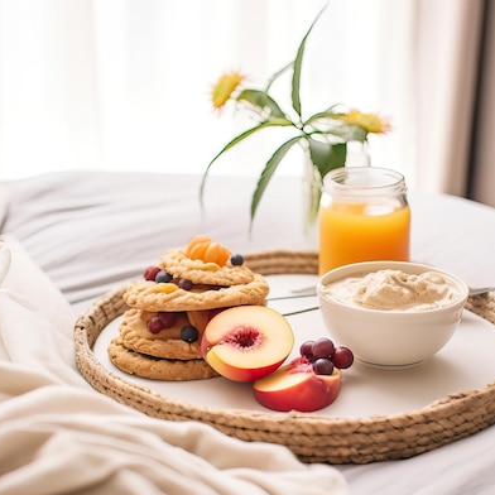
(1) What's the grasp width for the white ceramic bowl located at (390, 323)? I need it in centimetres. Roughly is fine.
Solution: 11 cm
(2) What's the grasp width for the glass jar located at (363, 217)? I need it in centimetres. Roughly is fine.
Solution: 9 cm
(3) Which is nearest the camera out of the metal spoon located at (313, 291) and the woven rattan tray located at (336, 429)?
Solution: The woven rattan tray
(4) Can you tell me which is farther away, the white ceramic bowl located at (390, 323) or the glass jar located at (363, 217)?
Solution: The glass jar
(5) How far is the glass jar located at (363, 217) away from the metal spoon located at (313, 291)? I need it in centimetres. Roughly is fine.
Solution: 9 cm
